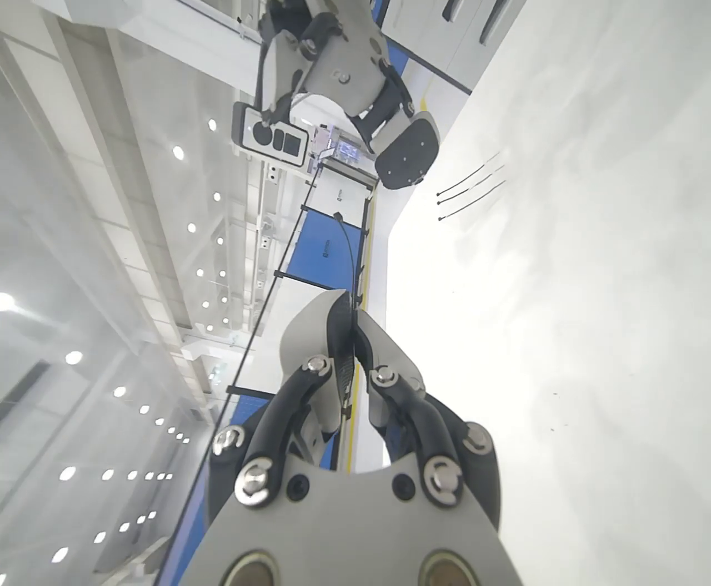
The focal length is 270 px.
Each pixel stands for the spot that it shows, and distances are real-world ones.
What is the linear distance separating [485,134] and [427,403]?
0.506 metres

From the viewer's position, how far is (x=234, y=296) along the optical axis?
6168mm

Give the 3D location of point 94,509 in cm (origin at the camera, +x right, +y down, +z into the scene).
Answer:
(-473.5, 364.4, 437.4)

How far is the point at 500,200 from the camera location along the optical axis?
1.093ft

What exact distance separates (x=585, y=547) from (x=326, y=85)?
361 mm

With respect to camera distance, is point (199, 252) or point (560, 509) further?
point (199, 252)

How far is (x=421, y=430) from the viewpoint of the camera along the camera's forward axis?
0.069m

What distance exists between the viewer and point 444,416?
80mm

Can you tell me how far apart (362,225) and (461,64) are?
111.67 inches

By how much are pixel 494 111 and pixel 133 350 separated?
6484 mm

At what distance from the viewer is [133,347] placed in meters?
4.862

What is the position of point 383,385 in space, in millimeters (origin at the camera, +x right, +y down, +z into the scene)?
(11, 26, 85)

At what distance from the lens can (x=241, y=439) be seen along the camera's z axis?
73 mm

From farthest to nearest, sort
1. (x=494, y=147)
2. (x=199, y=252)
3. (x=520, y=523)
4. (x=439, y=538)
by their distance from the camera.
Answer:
(x=199, y=252) > (x=494, y=147) > (x=520, y=523) > (x=439, y=538)

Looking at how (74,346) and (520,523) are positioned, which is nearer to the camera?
(520,523)

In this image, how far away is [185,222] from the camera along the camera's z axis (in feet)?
15.196

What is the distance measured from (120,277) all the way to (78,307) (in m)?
0.784

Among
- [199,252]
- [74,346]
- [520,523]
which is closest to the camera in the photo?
[520,523]

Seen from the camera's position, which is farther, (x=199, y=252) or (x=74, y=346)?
(x=199, y=252)

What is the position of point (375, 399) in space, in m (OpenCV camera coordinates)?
(0.008, 0.031, 0.088)

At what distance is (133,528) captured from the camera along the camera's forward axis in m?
5.067

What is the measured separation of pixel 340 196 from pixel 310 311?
13.055 feet

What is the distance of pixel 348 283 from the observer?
2.936m
